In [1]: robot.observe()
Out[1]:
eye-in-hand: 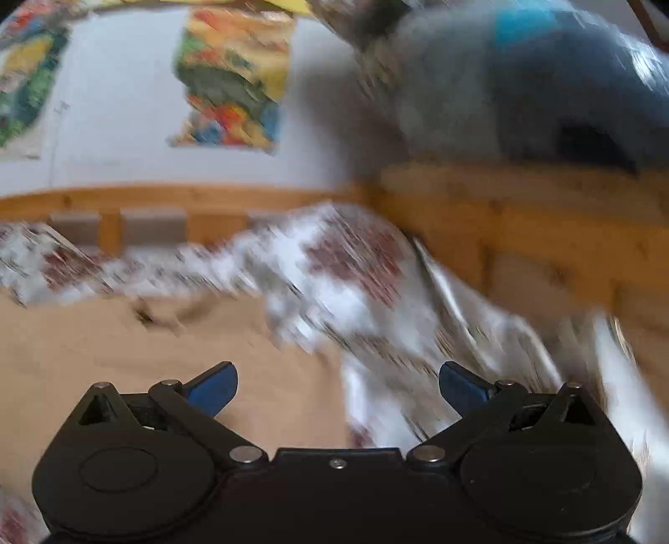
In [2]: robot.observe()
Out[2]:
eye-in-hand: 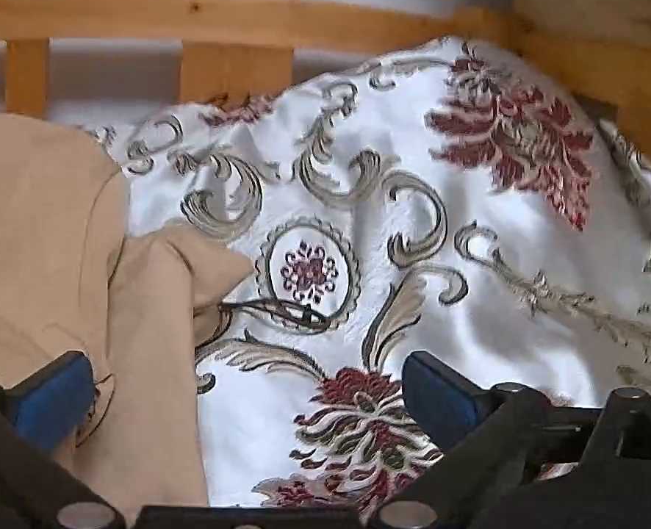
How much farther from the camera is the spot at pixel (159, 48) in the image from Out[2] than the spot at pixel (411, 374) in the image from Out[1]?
25.8 cm
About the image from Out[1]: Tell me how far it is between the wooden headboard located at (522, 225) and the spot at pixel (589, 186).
9.5 cm
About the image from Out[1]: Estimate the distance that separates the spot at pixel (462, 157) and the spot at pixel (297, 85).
42.8 cm
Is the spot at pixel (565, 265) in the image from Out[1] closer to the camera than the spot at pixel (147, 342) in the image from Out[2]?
no
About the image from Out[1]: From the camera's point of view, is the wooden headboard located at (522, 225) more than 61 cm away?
no
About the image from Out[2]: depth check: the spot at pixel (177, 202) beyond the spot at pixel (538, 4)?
no
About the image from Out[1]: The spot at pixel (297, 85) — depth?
58.4 cm
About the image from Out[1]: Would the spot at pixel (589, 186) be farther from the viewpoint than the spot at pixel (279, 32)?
no
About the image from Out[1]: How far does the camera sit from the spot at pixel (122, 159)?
49.7 cm
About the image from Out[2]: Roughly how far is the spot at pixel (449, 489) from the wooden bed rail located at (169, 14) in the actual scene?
53.4 cm
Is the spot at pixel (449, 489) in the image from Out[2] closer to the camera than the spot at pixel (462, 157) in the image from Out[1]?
yes
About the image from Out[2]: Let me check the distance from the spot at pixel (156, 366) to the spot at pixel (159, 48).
44.0 cm
